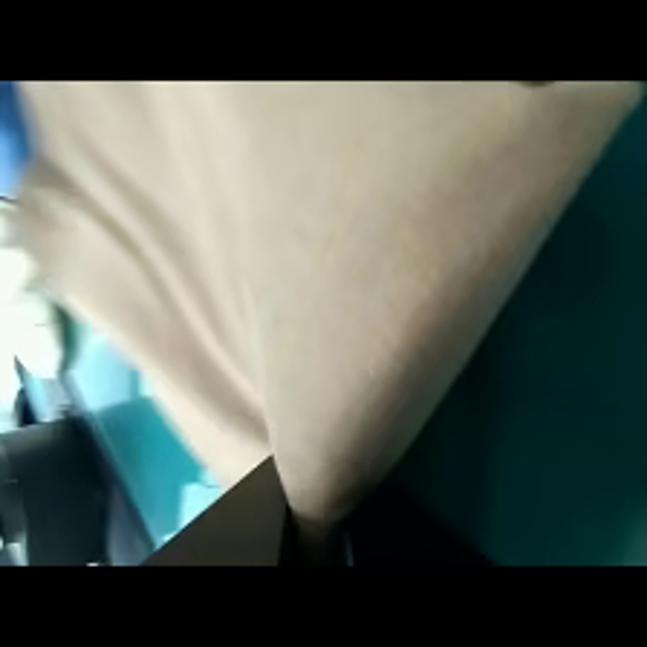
Is the point at [56, 463] or is the point at [634, 365] the farther one from the camera?

point at [56, 463]

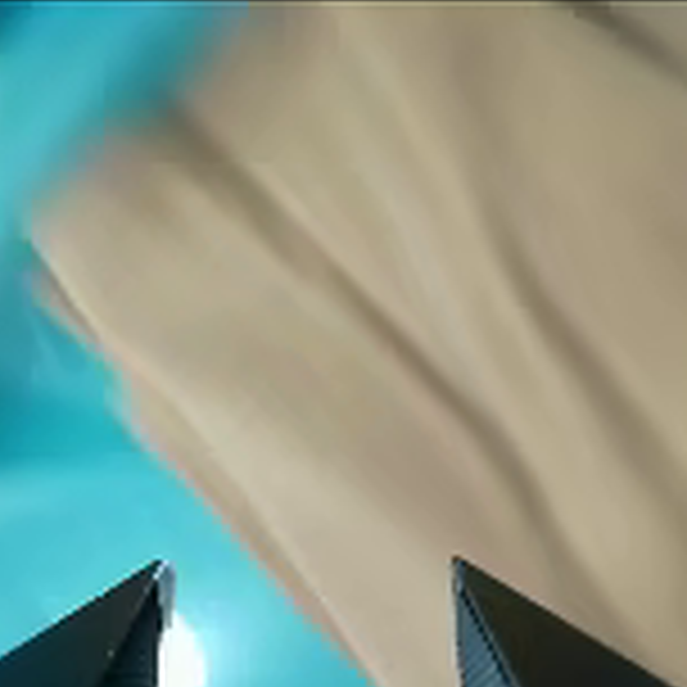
Is the point at [38, 250] or is the point at [232, 88] the farther one from the camera?

point at [38, 250]

